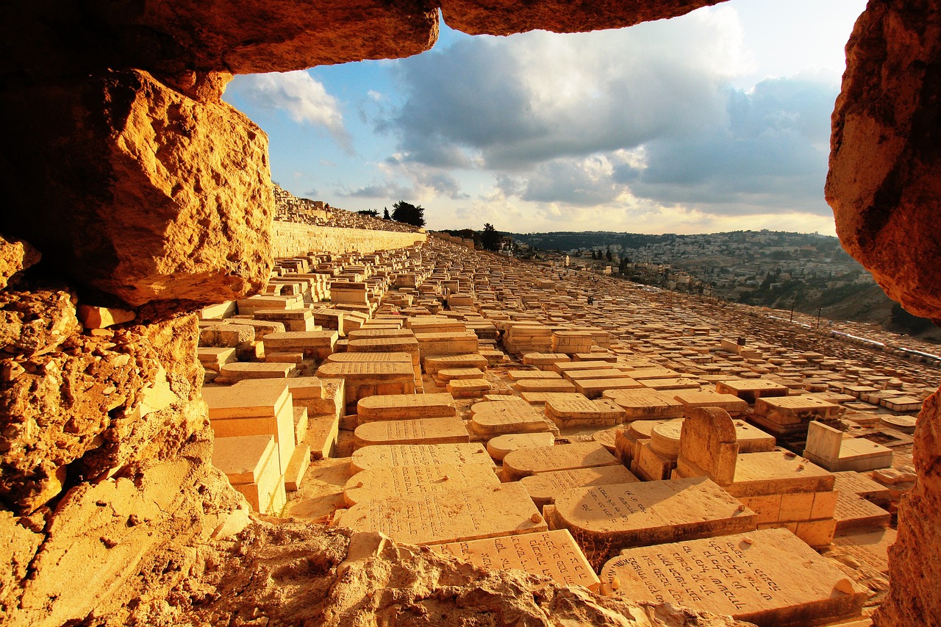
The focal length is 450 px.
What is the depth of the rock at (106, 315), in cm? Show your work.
Edge pixels: (77, 311), (134, 318)
Actual span ≈ 22.5 cm
Span in the image = sqrt((134 - 77)^2 + (318 - 311)^2) = 57 px
Depth = focal length * actual span / span in the image = 450 * 22.5 / 57 = 177.6 cm
